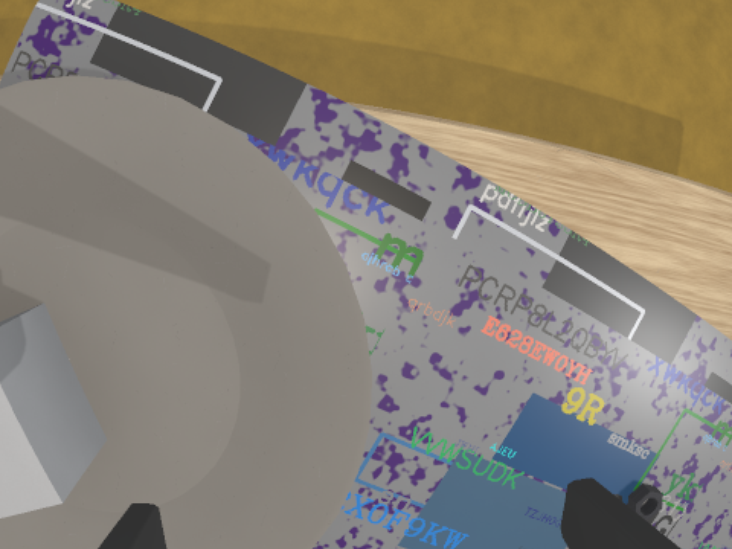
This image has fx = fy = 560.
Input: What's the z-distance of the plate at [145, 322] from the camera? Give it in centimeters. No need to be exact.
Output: 20cm
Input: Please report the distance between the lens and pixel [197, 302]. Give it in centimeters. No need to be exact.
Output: 20cm
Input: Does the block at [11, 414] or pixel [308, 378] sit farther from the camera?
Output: pixel [308, 378]
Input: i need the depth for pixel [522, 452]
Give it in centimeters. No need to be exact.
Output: 23cm
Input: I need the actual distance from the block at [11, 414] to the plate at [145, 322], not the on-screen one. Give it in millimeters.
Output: 64mm
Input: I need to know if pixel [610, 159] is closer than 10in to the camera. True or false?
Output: true
